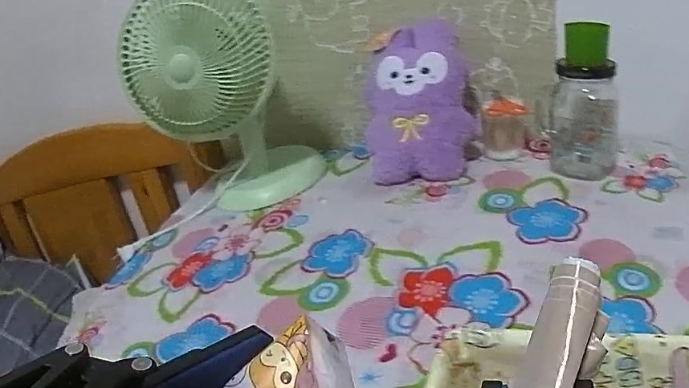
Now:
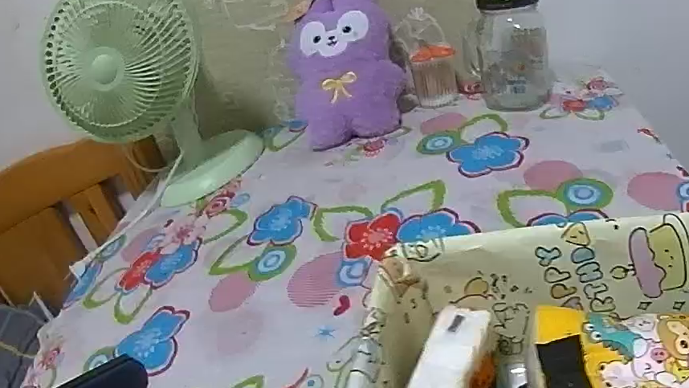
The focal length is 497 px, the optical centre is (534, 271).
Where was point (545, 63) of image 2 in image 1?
[613, 134]
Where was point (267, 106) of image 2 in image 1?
[335, 127]
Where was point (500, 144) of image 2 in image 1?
[560, 213]
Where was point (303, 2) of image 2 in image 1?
[385, 34]
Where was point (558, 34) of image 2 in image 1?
[629, 105]
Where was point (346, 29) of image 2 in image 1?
[424, 70]
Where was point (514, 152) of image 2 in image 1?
[572, 224]
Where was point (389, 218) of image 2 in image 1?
[443, 272]
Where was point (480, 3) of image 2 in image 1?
[559, 68]
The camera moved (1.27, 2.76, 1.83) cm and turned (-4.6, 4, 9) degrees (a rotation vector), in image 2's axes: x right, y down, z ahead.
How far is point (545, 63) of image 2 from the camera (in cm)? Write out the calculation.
In image 1: (613, 134)
Lens distortion: too large to triangulate
Depth by eye ≈ 55.3 cm
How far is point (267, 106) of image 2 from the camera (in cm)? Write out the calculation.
In image 1: (335, 127)
Lens distortion: too large to triangulate
Depth by eye ≈ 63.9 cm
